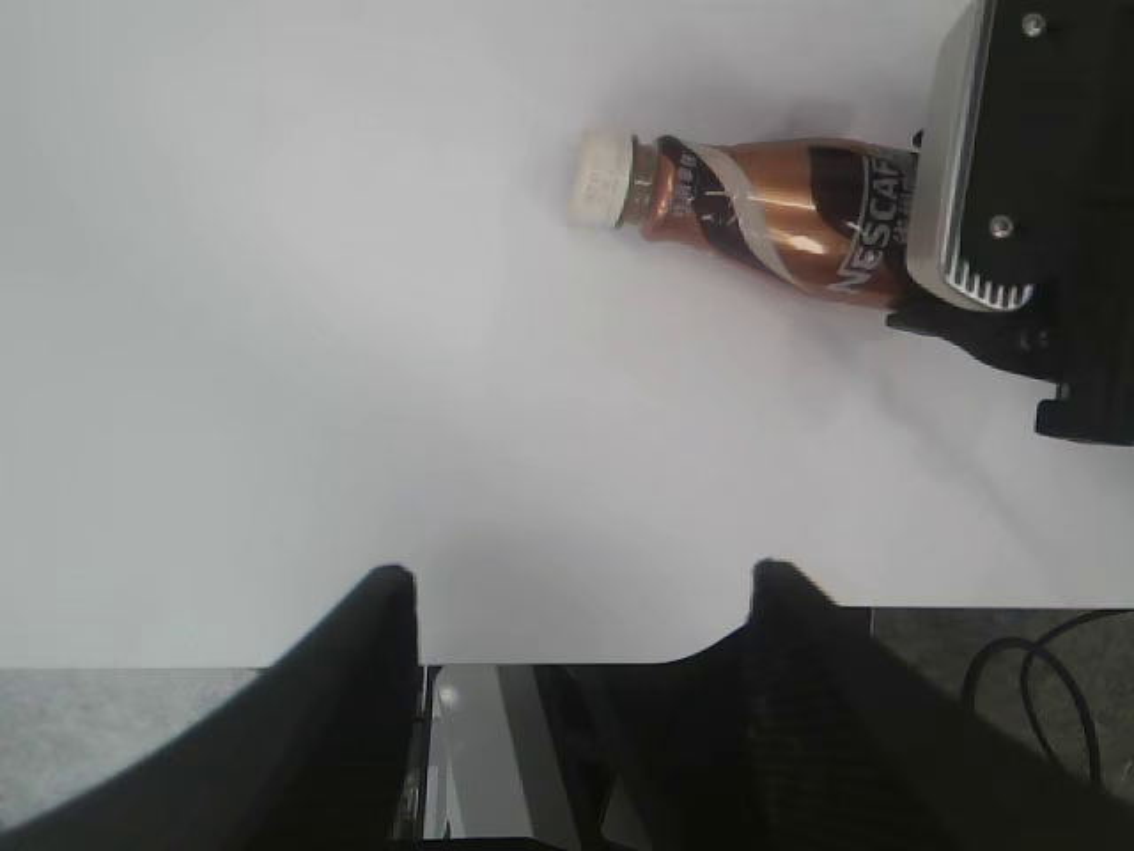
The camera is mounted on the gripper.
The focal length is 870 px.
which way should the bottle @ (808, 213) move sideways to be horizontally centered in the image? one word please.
left
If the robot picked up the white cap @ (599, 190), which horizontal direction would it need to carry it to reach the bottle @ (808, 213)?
right
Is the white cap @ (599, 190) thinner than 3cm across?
yep
